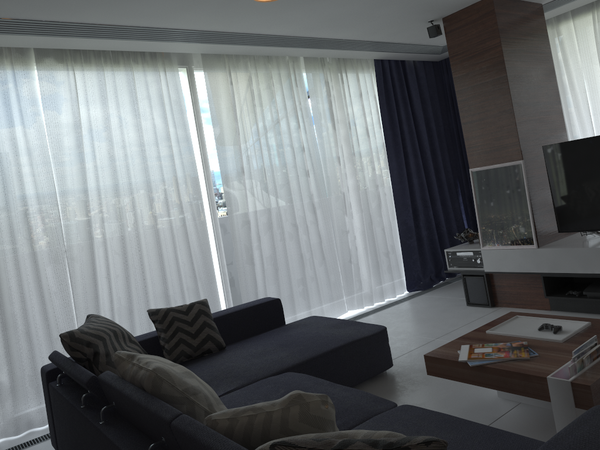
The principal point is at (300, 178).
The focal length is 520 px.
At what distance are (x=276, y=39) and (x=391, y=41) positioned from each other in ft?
4.26

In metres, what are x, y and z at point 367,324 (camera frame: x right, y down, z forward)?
(0.46, 0.99, 3.49)

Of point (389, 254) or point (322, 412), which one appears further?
point (389, 254)

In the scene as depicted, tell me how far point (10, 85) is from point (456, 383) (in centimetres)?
350

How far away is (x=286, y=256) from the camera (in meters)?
4.67

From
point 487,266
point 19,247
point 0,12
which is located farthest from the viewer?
point 487,266

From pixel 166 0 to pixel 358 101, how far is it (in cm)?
269

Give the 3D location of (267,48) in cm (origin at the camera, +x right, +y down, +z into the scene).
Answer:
(-29, -115, 457)

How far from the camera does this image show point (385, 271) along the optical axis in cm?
541

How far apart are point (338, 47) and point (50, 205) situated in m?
2.86

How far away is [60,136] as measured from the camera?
3.72 meters

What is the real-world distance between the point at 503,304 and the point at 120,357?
3343mm

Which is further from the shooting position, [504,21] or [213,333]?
[504,21]

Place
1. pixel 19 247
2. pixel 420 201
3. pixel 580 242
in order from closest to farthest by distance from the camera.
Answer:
pixel 19 247 < pixel 580 242 < pixel 420 201

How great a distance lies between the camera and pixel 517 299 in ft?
14.1

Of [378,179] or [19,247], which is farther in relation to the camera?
[378,179]

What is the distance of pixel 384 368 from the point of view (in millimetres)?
3283

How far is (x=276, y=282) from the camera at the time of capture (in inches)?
180

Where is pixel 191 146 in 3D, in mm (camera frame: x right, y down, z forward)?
(-906, -267, 4316)

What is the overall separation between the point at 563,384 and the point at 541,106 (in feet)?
9.66

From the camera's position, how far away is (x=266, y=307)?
3.80 meters

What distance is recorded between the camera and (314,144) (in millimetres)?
5034

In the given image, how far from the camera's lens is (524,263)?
414 cm
